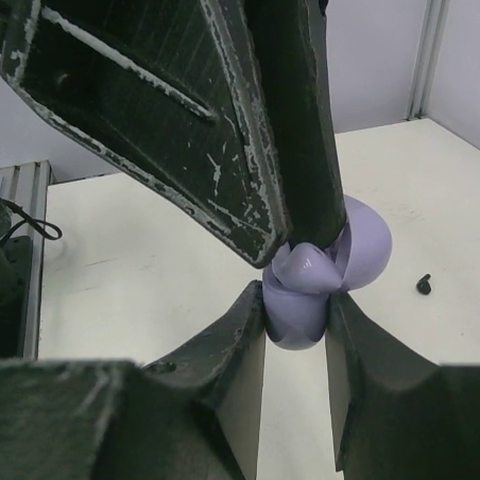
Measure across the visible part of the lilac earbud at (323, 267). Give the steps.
Physical size ~ 4.9 cm
Opposite edges: (267, 329), (375, 211)
Apparent size = sqrt((375 - 267)**2 + (329 - 211)**2) = 160 px
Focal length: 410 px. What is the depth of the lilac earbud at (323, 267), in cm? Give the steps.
Depth = focal length * physical size / apparent size = 410 * 4.9 / 160 = 12.6 cm
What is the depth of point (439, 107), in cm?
83.9
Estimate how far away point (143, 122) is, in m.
0.11
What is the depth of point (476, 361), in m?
0.40
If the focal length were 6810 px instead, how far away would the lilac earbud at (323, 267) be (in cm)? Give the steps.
Depth = focal length * physical size / apparent size = 6810 * 4.9 / 160 = 208.6 cm
